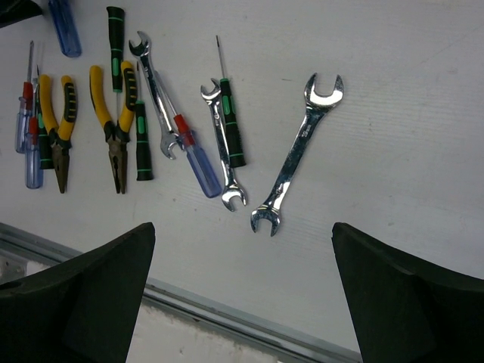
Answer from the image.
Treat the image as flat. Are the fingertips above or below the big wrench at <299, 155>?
The fingertips appear below the big wrench at <299, 155> in the image.

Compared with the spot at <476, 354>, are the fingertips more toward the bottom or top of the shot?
The fingertips are nearer the top of the shot than the spot at <476, 354>.

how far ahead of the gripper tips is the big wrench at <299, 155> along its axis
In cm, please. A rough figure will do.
The big wrench at <299, 155> is 15 cm ahead.

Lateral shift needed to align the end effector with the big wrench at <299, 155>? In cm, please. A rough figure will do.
Probably 6 cm right.

